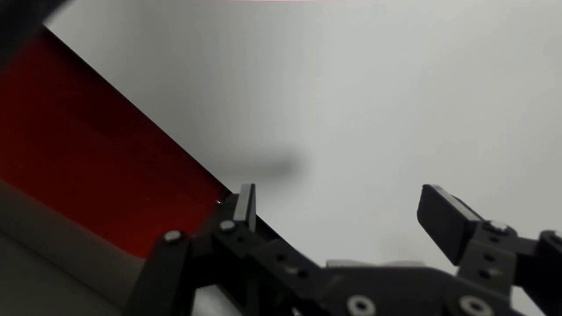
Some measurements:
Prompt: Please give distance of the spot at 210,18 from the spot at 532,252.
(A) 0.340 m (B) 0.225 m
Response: B

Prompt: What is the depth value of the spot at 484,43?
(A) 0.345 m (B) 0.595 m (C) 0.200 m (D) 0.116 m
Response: C

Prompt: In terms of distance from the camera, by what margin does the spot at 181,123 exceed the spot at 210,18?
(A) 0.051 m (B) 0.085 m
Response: A

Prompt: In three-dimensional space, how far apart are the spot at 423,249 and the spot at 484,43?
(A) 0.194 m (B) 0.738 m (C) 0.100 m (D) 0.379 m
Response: A

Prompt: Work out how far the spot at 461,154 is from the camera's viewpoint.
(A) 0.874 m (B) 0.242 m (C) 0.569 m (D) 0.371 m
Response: B

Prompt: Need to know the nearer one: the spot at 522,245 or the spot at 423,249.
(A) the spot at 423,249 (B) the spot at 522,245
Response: B

